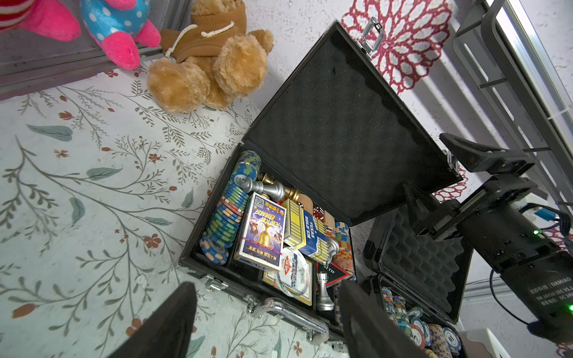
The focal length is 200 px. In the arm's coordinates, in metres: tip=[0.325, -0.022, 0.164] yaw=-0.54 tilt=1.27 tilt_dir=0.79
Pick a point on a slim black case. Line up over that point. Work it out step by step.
Slim black case: at (337, 137)
Spot straight below the gripper: (172, 326)
Offset right in the picture: about 0.137 m
Offset up in the picture: about 0.225 m
Picture right, in the arm's axes = (cos(yaw), sin(yaw)) = (cos(-0.54), sin(-0.54)) = (0.858, -0.514)
Picture up, in the arm's axes = (-sin(yaw), cos(yaw)) = (0.514, 0.858)
Move = offset right * picture right + offset up * picture up = 0.137 * (0.858, -0.514) + 0.225 * (0.514, 0.858) = (0.233, 0.123) m
Goal = tip + move = (0.325, -0.022) + (0.233, 0.123) = (0.558, 0.101) m
Length of the move = sqrt(0.233^2 + 0.123^2) = 0.263 m
Already lined up (within 0.02 m)? 0.263 >= 0.02, so no
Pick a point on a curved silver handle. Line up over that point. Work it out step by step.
Curved silver handle: at (273, 305)
Spot straight below the gripper: (172, 326)
Offset right in the picture: about 0.083 m
Offset up in the picture: about 0.018 m
Picture right, in the arm's axes = (cos(yaw), sin(yaw)) = (cos(-0.54), sin(-0.54)) = (0.858, -0.514)
Picture up, in the arm's axes = (-sin(yaw), cos(yaw)) = (0.514, 0.858)
Move = offset right * picture right + offset up * picture up = 0.083 * (0.858, -0.514) + 0.018 * (0.514, 0.858) = (0.080, -0.027) m
Goal = tip + move = (0.325, -0.022) + (0.080, -0.027) = (0.405, -0.049) m
Length of the move = sqrt(0.080^2 + (-0.027)^2) = 0.084 m
Already lined up (within 0.02 m)? 0.084 >= 0.02, so no
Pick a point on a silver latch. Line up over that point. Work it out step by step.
Silver latch: at (213, 285)
Spot straight below the gripper: (172, 326)
Offset right in the picture: about 0.022 m
Offset up in the picture: about 0.032 m
Picture right, in the arm's axes = (cos(yaw), sin(yaw)) = (cos(-0.54), sin(-0.54)) = (0.858, -0.514)
Picture up, in the arm's axes = (-sin(yaw), cos(yaw)) = (0.514, 0.858)
Move = offset right * picture right + offset up * picture up = 0.022 * (0.858, -0.514) + 0.032 * (0.514, 0.858) = (0.035, 0.016) m
Goal = tip + move = (0.325, -0.022) + (0.035, 0.016) = (0.360, -0.006) m
Length of the move = sqrt(0.035^2 + 0.016^2) = 0.038 m
Already lined up (within 0.02 m)? 0.038 >= 0.02, so no
